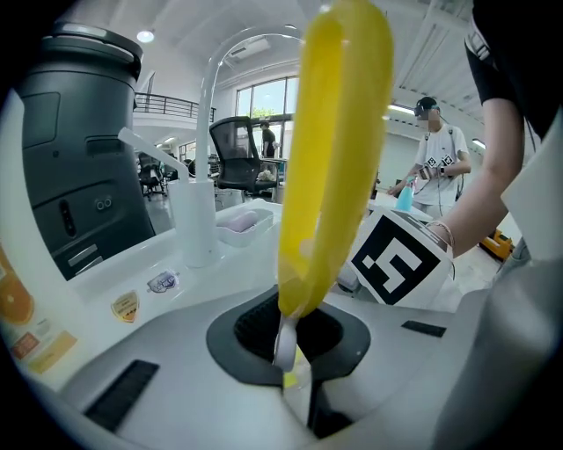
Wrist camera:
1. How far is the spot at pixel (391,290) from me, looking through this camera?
The range from the camera to the spot at pixel (391,290) is 7 cm.
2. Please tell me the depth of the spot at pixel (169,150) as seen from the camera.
The spot at pixel (169,150) sits 354 cm from the camera.
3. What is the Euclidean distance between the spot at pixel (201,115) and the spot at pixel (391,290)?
In the real scene, the spot at pixel (201,115) and the spot at pixel (391,290) are separated by 25 cm, point to point.
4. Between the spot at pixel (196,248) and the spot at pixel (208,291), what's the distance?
As the crow flies, the spot at pixel (196,248) to the spot at pixel (208,291) is 6 cm.
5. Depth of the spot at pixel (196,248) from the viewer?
Along the camera's viewing axis, the spot at pixel (196,248) is 15 cm out.
